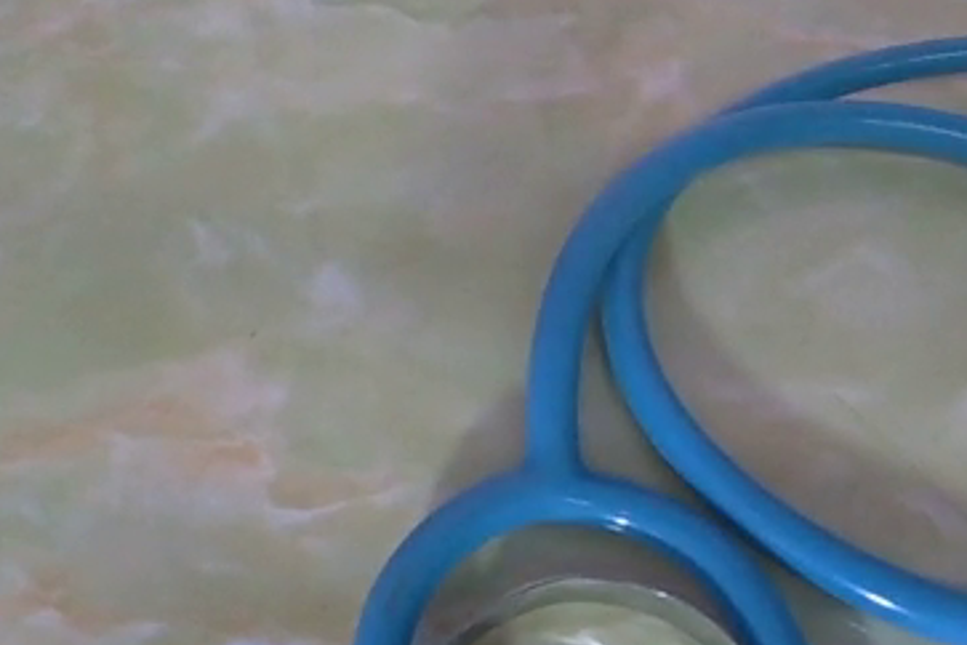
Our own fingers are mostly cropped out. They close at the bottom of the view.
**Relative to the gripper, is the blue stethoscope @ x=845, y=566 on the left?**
No

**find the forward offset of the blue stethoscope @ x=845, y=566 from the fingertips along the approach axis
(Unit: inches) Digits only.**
1.8

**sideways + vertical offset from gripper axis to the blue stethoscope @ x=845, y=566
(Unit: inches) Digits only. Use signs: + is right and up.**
(2.0, -1.5)

